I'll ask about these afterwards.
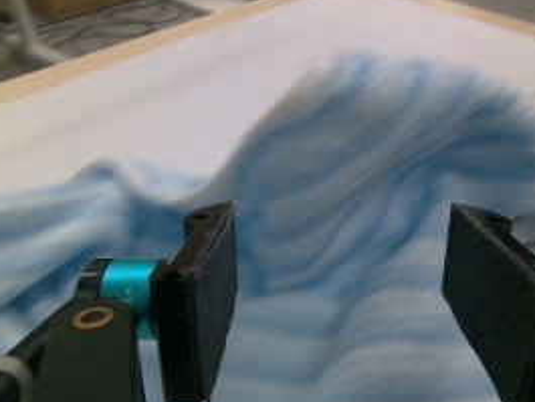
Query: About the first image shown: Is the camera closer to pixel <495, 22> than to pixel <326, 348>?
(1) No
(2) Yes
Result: (1)
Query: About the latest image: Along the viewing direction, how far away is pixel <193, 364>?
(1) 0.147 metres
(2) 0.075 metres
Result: (2)
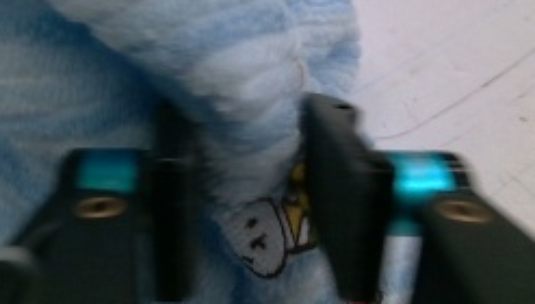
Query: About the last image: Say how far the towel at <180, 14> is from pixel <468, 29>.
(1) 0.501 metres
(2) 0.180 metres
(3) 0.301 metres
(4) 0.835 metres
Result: (2)
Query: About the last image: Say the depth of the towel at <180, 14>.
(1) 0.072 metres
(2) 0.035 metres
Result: (1)
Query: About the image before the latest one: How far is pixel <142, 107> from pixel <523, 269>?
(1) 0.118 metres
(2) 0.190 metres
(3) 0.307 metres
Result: (3)
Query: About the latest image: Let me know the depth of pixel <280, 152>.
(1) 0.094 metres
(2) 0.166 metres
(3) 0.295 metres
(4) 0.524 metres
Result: (1)
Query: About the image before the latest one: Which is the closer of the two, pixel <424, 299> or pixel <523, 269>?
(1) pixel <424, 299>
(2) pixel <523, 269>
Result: (2)
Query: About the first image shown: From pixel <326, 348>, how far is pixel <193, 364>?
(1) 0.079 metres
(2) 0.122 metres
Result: (2)
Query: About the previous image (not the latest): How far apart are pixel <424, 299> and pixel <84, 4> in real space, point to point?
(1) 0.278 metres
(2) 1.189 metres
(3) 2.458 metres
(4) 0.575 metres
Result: (3)
